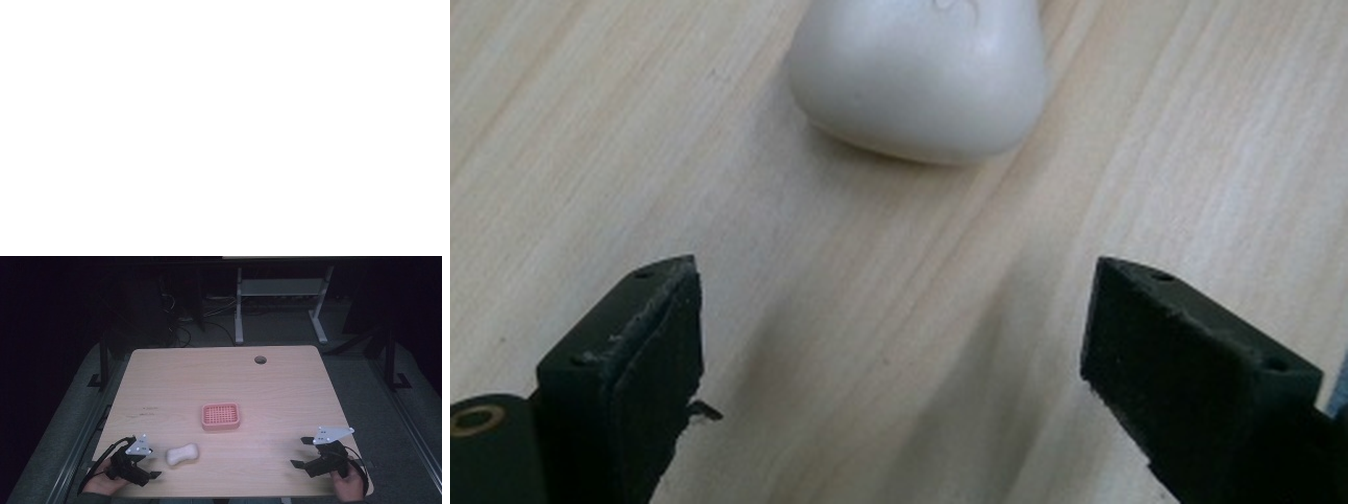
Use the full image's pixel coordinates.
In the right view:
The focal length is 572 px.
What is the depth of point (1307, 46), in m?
0.135
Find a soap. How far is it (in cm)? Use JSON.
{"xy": [923, 51], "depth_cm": 10.4}
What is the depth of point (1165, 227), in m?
0.126
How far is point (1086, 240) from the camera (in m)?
0.126
